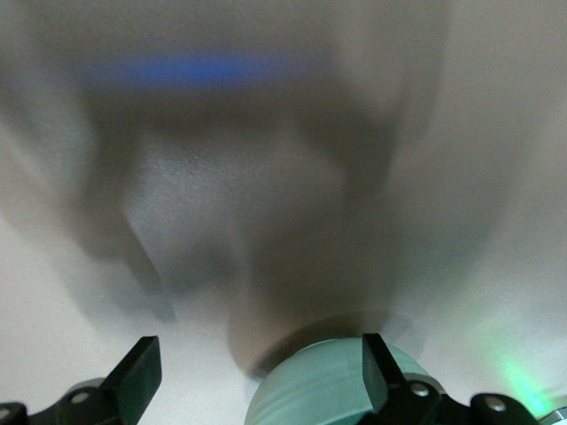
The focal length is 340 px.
Camera-to-point at (197, 81) range? Report lengths in centimeters.
10.2 cm
What's the camera's distance to the point at (464, 401)? Report lengths in centimeters.
38.3 cm
Which sits in front relative to the camera, the point at (311, 333) or the point at (535, 121)?
The point at (535, 121)
How far is the point at (535, 121) located from the point at (220, 282)? Report lengths in centimeters.
15.8 cm
At what distance from the camera does the point at (220, 282) appear? Report lengths in centimeters.
16.3 cm
For this image, determine the depth of the point at (63, 317). Report lengths in centimeters.
15.3 cm
depth from camera for the point at (21, 349)
Report lengths in centimeters.
15.9 cm
